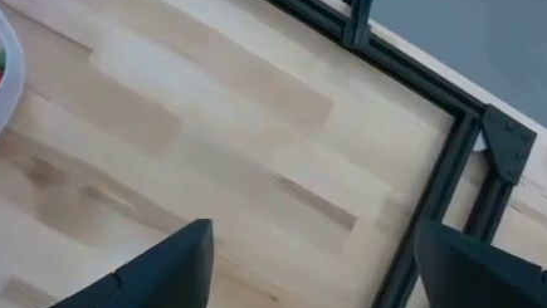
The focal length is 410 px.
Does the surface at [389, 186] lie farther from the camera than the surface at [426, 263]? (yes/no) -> Yes
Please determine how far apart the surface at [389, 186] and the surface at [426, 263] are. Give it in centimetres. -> About 29 cm
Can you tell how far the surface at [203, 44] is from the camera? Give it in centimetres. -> About 38 cm
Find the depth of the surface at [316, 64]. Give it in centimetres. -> About 39 cm
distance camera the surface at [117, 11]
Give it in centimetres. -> About 37 cm
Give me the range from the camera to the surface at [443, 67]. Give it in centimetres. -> About 41 cm
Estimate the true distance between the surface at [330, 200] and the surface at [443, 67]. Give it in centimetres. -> About 18 cm
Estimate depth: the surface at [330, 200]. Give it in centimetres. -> About 37 cm
